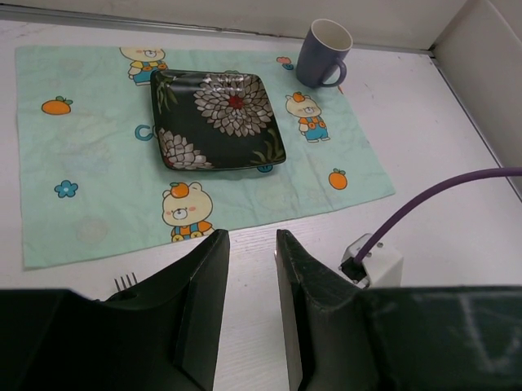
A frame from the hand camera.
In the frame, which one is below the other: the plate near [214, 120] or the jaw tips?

The jaw tips.

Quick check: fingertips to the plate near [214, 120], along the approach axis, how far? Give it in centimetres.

Approximately 34.7 centimeters.

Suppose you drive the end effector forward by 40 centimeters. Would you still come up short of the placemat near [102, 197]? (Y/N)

N.

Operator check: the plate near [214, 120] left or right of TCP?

Left.

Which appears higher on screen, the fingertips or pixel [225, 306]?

The fingertips.

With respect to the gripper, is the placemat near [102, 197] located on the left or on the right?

Left.

